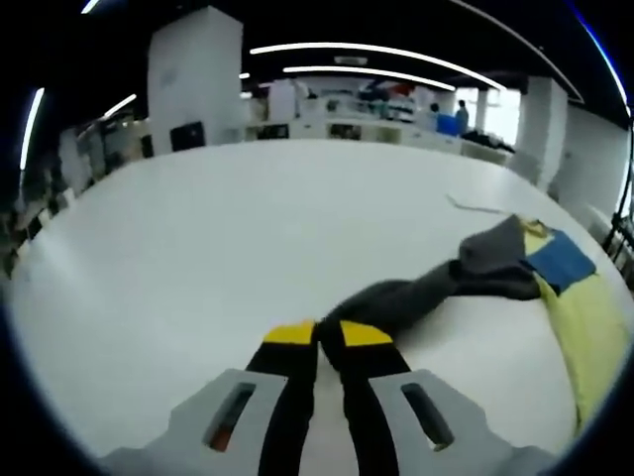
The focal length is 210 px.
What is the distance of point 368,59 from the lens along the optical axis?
4.194 meters

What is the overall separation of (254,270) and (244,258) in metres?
0.024

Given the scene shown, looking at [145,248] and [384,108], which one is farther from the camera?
[384,108]

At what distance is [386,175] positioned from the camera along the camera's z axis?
0.472 m

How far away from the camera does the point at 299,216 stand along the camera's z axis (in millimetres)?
301

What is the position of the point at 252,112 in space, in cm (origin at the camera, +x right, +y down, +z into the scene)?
(-75.2, -124.5, 181.1)

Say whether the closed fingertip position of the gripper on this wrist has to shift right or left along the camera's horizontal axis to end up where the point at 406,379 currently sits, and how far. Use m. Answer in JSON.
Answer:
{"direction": "right", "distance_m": 0.031}

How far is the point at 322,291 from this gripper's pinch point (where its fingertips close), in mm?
64

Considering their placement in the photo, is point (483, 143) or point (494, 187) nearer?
point (494, 187)

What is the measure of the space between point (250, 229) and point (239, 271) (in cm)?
8.0

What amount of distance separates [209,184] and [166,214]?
141 millimetres

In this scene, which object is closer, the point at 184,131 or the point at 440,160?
the point at 440,160

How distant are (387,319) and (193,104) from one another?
8.361 ft

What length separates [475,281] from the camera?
0.179 meters

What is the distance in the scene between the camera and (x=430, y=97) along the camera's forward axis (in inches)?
179.45

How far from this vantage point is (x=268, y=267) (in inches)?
8.40

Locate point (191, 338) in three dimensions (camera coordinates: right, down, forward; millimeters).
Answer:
(-112, 87, 134)

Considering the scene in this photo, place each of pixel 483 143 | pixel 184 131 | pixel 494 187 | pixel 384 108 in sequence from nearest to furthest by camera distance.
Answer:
pixel 494 187 → pixel 184 131 → pixel 483 143 → pixel 384 108

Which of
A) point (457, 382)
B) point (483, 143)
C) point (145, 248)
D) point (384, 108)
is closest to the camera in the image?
point (457, 382)

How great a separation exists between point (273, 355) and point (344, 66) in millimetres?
6518

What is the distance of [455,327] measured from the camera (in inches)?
5.74

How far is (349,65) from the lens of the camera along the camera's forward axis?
4.501 m

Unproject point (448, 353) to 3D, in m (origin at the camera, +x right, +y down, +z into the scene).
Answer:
(0.097, 0.094, 0.127)

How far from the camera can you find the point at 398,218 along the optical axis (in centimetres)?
30.1

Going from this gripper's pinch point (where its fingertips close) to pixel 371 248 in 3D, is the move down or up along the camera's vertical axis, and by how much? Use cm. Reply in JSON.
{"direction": "up", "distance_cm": 3.4}

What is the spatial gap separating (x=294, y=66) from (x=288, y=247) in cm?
635.1

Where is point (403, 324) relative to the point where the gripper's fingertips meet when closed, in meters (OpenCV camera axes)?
(0.055, 0.010, 0.002)
